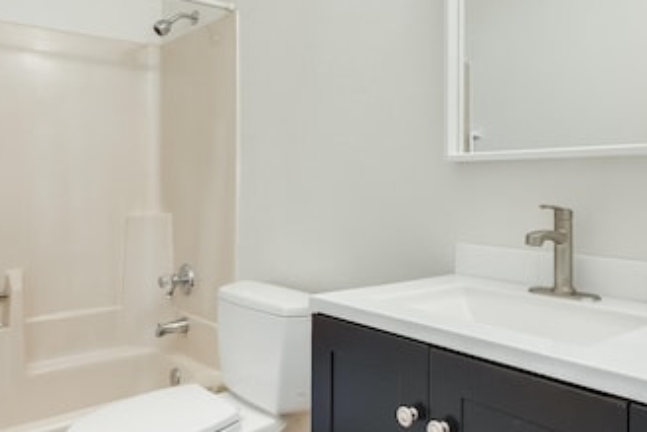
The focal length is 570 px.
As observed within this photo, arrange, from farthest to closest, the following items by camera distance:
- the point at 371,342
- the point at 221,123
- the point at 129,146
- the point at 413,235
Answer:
the point at 129,146 → the point at 221,123 → the point at 413,235 → the point at 371,342

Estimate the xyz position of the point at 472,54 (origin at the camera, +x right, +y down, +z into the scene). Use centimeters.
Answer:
(37, -40, 140)

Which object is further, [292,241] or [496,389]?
[292,241]

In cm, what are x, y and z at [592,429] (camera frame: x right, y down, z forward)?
(34, 27, 73)

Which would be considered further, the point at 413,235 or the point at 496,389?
the point at 413,235

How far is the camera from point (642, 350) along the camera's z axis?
79cm

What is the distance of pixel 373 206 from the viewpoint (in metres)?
1.68

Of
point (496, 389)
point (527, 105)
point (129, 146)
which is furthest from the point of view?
point (129, 146)

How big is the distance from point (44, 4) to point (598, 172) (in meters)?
2.42

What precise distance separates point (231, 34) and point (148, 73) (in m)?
0.75

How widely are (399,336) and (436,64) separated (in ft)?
2.59

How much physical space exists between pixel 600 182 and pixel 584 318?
0.95 feet

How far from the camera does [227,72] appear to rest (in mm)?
2283

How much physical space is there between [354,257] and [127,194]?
4.85 ft

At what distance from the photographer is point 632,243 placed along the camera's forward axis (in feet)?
3.73

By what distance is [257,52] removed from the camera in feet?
6.94

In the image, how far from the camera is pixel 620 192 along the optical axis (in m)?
1.15

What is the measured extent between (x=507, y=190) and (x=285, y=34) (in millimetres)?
1034

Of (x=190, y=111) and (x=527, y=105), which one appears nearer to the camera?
(x=527, y=105)

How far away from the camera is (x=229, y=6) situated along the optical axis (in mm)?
2193

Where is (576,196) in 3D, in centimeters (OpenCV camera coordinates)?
(55, -4, 122)

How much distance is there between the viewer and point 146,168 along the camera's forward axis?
9.31 ft

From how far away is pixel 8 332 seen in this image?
2356 millimetres
